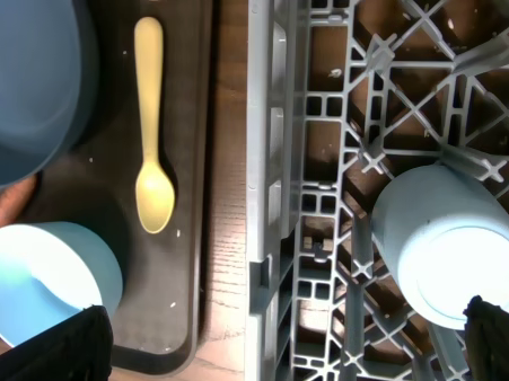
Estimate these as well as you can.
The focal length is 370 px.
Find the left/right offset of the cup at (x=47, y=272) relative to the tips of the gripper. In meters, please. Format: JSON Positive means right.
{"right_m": -0.216}
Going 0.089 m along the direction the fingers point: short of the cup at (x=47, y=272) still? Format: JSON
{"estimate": true}
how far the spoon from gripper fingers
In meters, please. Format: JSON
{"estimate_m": 0.222}
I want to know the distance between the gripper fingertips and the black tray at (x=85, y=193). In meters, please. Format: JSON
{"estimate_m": 0.275}
